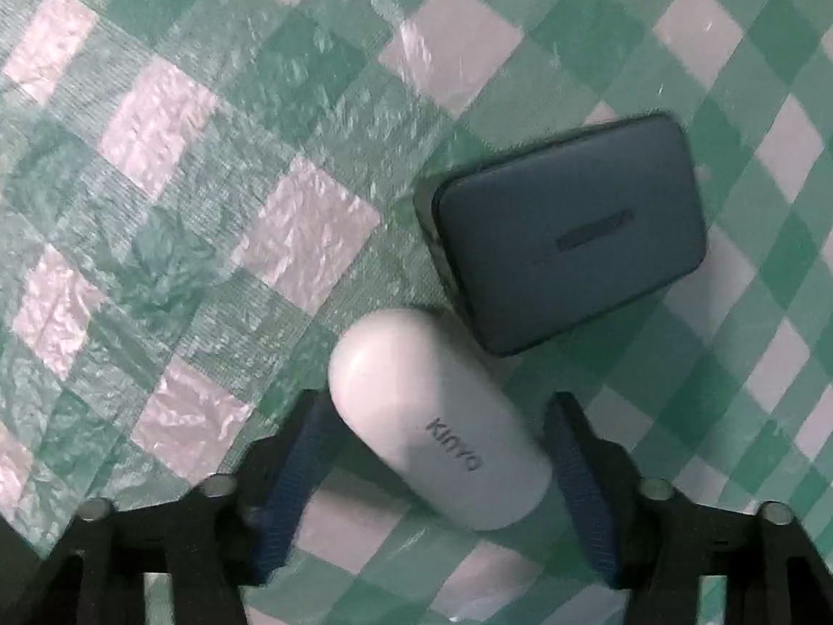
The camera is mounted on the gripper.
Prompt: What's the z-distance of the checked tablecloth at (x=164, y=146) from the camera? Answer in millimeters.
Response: 106 mm or so.

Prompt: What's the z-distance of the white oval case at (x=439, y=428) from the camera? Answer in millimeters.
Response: 104 mm or so.

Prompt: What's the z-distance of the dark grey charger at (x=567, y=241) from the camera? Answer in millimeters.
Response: 90 mm or so.

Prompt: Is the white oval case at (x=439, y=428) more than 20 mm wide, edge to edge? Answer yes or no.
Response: Yes

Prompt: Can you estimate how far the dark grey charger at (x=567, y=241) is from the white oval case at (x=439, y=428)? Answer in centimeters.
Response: Roughly 5.3 cm in a straight line.

